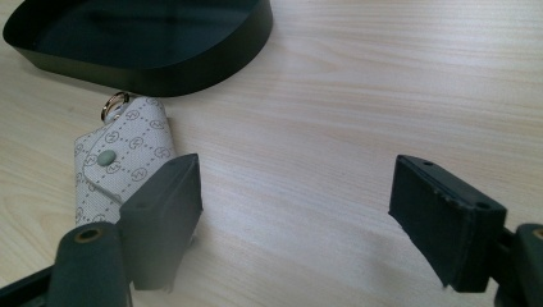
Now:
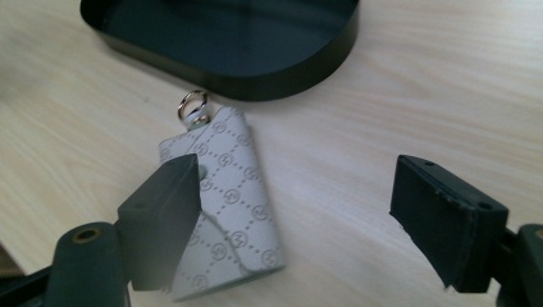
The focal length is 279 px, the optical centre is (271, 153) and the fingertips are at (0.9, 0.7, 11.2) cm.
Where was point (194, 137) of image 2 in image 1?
[106, 128]
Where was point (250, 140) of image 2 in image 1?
[166, 125]
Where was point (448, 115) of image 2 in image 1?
[354, 83]
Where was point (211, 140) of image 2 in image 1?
[123, 127]
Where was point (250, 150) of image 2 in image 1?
[164, 133]
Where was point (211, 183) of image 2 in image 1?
[119, 165]
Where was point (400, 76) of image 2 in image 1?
[310, 56]
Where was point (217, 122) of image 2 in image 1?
[130, 110]
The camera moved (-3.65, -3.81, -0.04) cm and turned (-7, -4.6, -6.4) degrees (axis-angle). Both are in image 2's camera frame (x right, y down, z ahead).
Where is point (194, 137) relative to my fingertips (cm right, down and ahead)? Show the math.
Same point in image 1: (106, 128)
Lens distortion: small
With the camera's turn undone = (106, 128) rotated by (7, 4.6, 6.4) degrees = (137, 78)
Shift in y = 78 - 137 = -59 px
Pixels from centre = 78 - 153 = -75 px
Depth = (focal length * move down - pixels from centre * move ahead) / shift = (279 * (-3.81) - (-75) * (-0.04)) / (-59) = (-1062.99 - 3) / (-59) = -1065.99 / (-59) = 18.1 cm
Right of the camera = (x - centre x) * depth / focal length = (194 - 271) * 18.1 / 279 = -5.0 cm
Down from the camera = (y - centre y) * depth / focal length = (137 - 153) * 18.1 / 279 = -1.0 cm
Offset = (right, down, depth) - fingertips = (-5.0, -1.0, 18.1) - (0.9, 0.7, 11.2) = (-5.9, -1.7, 6.9) cm
Between the fingers? no
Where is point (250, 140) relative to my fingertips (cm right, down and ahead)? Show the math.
Same point in image 1: (166, 125)
Lens distortion: small
With the camera's turn undone = (166, 125) rotated by (7, 4.6, 6.4) degrees = (194, 81)
Shift in y = 81 - 140 = -59 px
Pixels from centre = 81 - 153 = -72 px
Depth = (focal length * move down - pixels from centre * move ahead) / shift = (279 * (-3.81) - (-72) * (-0.04)) / (-59) = (-1062.99 - 2.88) / (-59) = -1065.87 / (-59) = 18.1 cm
Right of the camera = (x - centre x) * depth / focal length = (250 - 271) * 18.1 / 279 = -1.4 cm
Down from the camera = (y - centre y) * depth / focal length = (140 - 153) * 18.1 / 279 = -0.8 cm
Offset = (right, down, depth) - fingertips = (-1.4, -0.8, 18.1) - (0.9, 0.7, 11.2) = (-2.3, -1.5, 6.9) cm
Between the fingers? no
